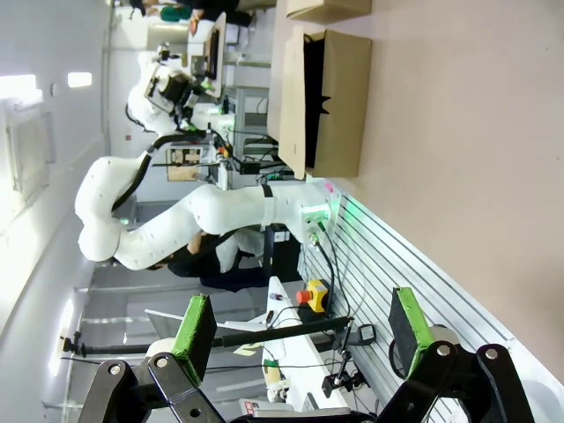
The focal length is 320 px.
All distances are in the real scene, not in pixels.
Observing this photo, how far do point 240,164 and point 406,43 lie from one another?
211.3 centimetres

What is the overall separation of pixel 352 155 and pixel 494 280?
1.087ft

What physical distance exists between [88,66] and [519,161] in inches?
193.65

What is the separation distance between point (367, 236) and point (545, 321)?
1.810 ft

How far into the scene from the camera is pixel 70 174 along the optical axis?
3331mm

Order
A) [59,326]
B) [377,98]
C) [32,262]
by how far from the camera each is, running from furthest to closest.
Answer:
1. [59,326]
2. [32,262]
3. [377,98]

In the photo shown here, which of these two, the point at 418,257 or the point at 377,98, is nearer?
the point at 377,98

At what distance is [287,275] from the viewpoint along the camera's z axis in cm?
245.9

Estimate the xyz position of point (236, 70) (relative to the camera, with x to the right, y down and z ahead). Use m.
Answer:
(-0.499, -1.632, 3.253)

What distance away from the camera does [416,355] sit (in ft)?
0.304

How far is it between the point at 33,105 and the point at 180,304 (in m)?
2.967

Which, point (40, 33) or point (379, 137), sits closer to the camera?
point (379, 137)

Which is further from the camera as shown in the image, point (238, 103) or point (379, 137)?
point (238, 103)

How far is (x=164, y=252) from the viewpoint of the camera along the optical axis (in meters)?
0.808

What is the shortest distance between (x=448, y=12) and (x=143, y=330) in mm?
4051

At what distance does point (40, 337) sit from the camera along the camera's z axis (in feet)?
7.463

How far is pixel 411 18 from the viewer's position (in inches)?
14.34

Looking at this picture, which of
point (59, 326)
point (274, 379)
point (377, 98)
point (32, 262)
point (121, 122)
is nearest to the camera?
point (377, 98)

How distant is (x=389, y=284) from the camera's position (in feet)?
2.270

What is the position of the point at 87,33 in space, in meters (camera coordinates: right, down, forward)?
(-2.672, -2.541, 3.317)

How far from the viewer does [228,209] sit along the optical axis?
32.63 inches

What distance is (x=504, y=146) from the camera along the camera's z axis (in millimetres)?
267

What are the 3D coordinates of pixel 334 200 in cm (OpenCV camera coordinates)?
(14.9, -5.2, 90.3)
